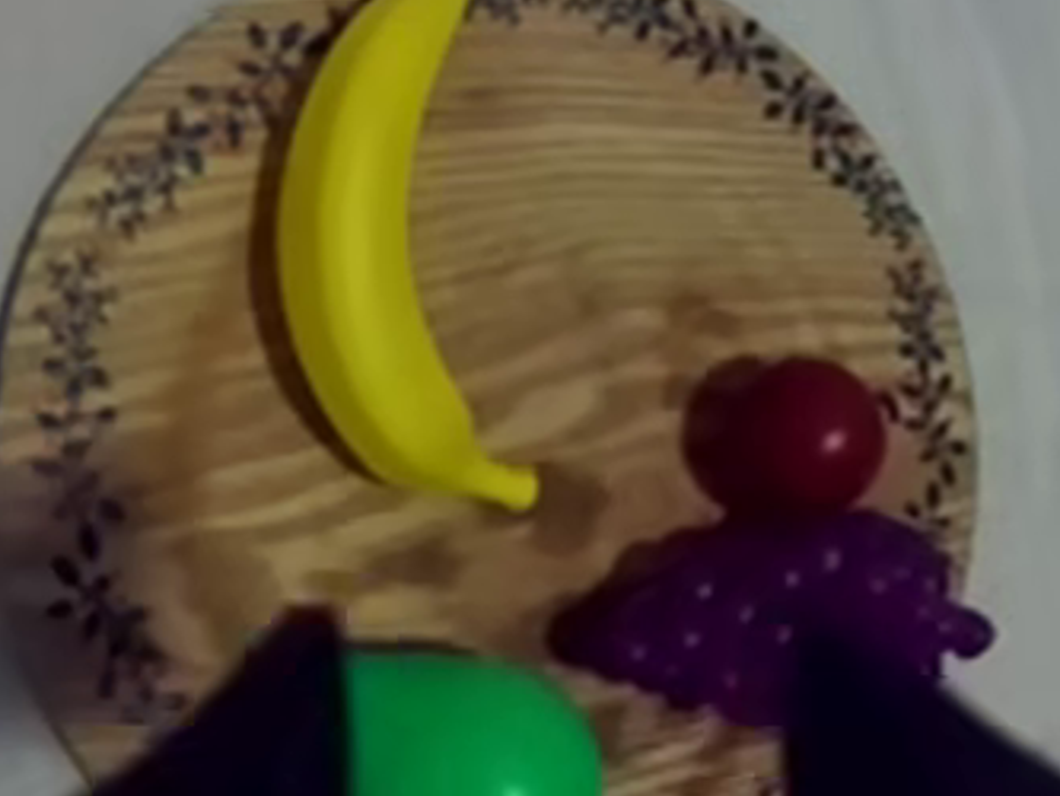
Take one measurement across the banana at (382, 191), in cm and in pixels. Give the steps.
True span ≈ 13.2 cm
Opposite edges: (358, 14), (422, 487)
Span in the image = √((422 − 358)² + (487 − 14)²) = 477 px
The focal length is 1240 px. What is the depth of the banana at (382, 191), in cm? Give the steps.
Depth = focal length × true span / span in the image = 1240 × 13.2 / 477 = 34.3 cm
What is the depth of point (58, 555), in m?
0.308
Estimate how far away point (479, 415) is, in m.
0.368
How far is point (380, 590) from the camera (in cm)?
35.3
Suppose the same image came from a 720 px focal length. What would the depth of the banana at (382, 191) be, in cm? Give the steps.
Depth = focal length × true span / span in the image = 720 × 13.2 / 477 = 19.9 cm
